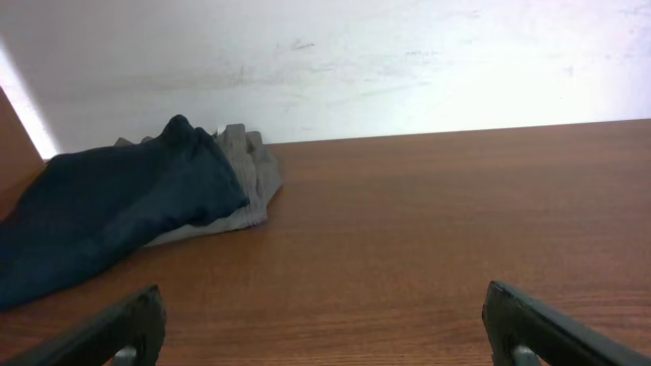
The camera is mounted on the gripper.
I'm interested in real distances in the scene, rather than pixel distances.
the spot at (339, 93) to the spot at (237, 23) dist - 19.9 cm.
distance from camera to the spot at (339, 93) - 58.2 cm.
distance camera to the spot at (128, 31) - 53.1 cm.
